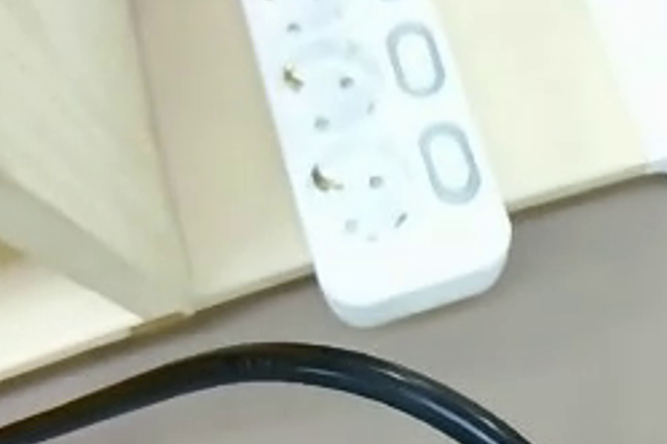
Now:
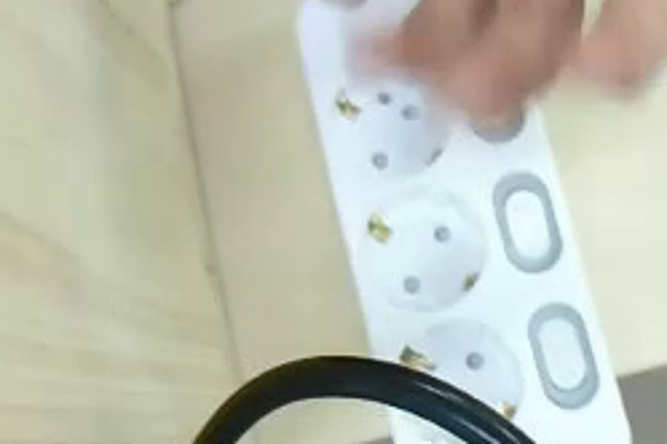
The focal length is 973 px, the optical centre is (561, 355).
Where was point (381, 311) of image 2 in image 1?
[296, 145]
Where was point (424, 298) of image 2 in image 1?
[332, 133]
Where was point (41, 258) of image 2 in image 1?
[26, 17]
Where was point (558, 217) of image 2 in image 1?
[441, 53]
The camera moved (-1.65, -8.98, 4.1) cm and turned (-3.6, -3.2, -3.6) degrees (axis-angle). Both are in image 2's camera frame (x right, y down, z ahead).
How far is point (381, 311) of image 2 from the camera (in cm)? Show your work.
In image 1: (296, 145)
Lens distortion: too large to triangulate
Depth by eye ≈ 28.8 cm
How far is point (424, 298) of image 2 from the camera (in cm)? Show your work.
In image 1: (332, 133)
Lens distortion: too large to triangulate
Depth by eye ≈ 28.8 cm
